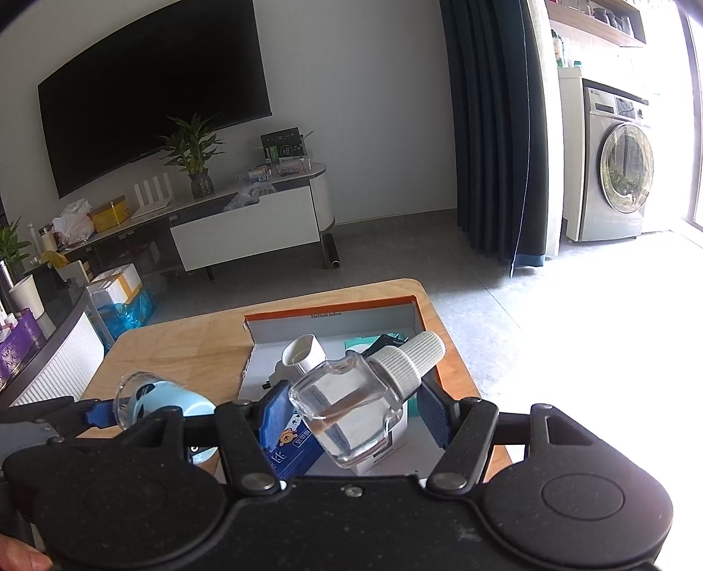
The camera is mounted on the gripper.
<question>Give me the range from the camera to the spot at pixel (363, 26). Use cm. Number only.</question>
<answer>111.0</answer>
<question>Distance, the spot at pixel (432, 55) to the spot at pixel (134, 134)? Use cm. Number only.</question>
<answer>149.7</answer>
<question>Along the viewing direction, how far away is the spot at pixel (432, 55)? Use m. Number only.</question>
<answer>1.196</answer>
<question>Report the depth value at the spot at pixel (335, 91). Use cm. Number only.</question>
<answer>128.7</answer>
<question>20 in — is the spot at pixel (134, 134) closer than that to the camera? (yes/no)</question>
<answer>no</answer>
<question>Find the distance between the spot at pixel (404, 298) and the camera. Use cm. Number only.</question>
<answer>39.8</answer>
